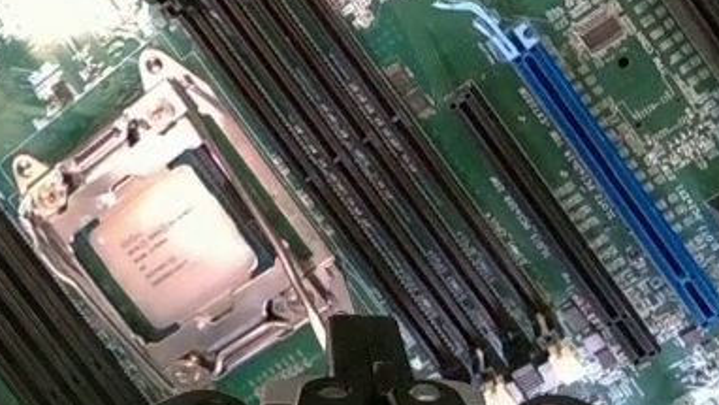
The cpu less wide than 7.3 cm?

yes

Find the distance between the cpu and the camera. [centimeters] Digits only.

22.2

